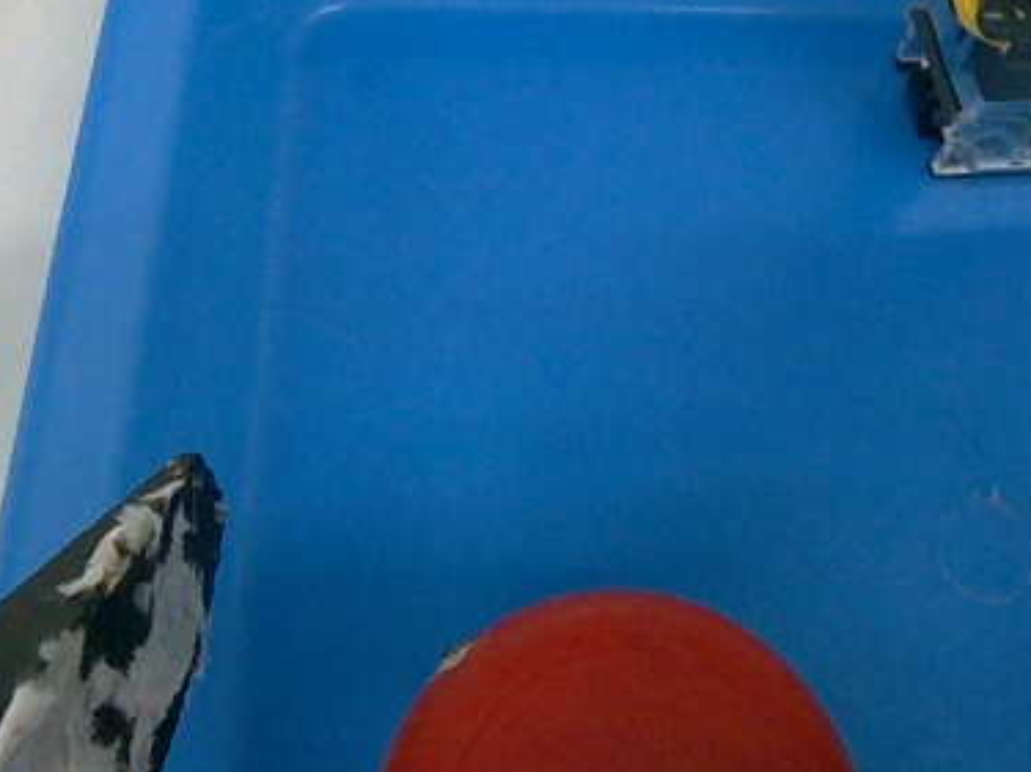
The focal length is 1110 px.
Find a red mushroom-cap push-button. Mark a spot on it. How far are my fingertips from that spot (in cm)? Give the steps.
Where the fingertips would meet: at (681, 479), depth ~ 10.0 cm
Red mushroom-cap push-button: at (617, 737), depth ~ 7.9 cm
Forward = object depth - fingertip depth = 7.9 - 10.0 = -2.1 cm
Right of the fingertips ~ -0.6 cm
Down from the fingertips ~ 1.4 cm
Distance = sqrt(forward**2 + right**2 + down**2) = sqrt((-2.1)**2 + (-0.6)**2 + 1.4**2) = 2.6 cm
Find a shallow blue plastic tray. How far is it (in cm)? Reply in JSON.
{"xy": [515, 240], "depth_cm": 18.5}
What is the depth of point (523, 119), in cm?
19.8
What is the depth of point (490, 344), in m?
0.175
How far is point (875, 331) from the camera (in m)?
0.183
